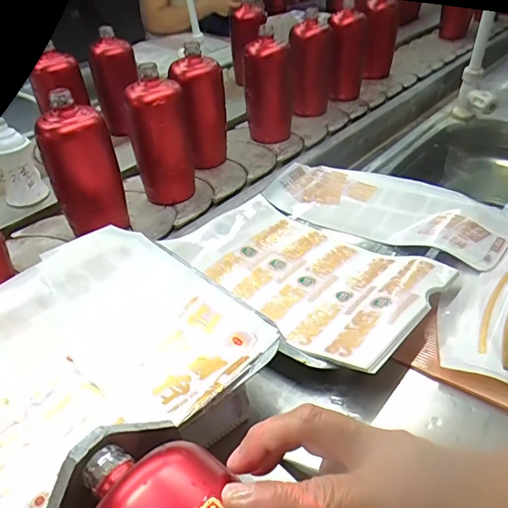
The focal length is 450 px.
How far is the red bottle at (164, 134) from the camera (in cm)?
65.2
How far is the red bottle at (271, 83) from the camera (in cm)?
82.4
